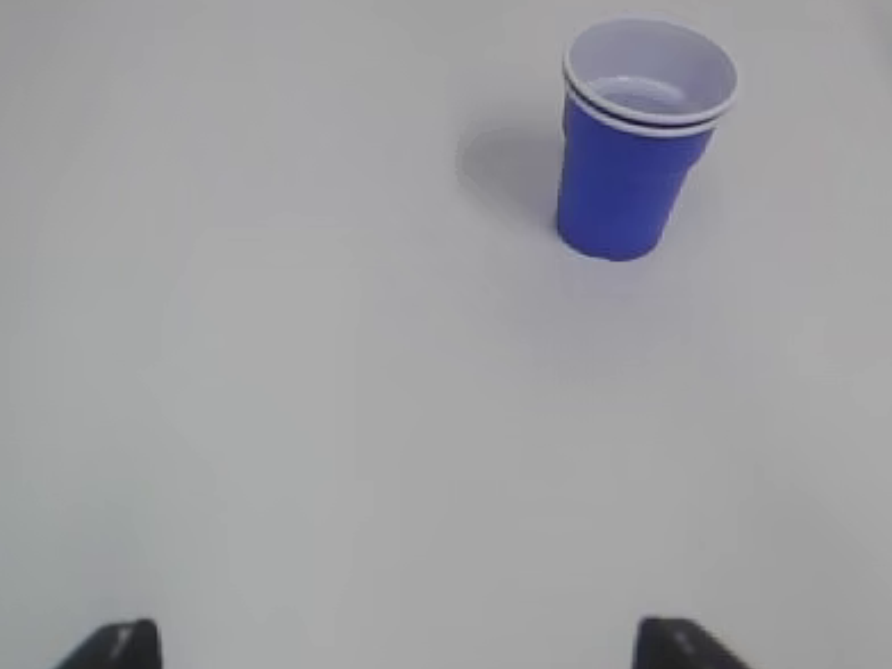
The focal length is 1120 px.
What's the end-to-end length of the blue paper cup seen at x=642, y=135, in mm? Estimated 101 mm.
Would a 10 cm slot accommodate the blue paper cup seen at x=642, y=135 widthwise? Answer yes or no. Yes.
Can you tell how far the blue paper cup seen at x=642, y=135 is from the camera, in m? The depth is 0.448 m.
